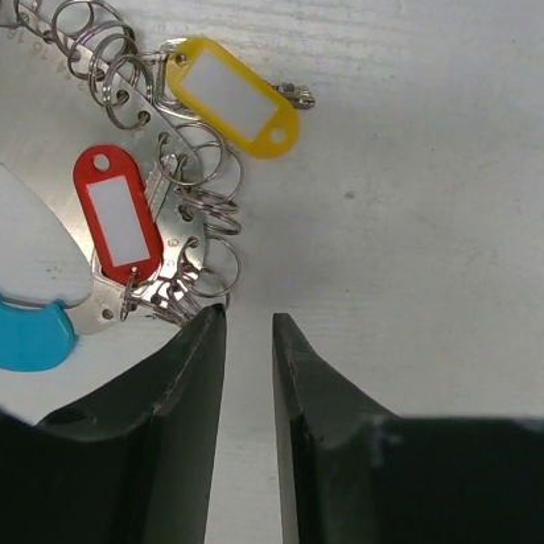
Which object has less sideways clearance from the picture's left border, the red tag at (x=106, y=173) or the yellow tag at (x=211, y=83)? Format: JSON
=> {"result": "the red tag"}
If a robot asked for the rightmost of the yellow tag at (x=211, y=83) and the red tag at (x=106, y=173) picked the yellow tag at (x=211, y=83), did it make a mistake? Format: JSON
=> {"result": "no"}
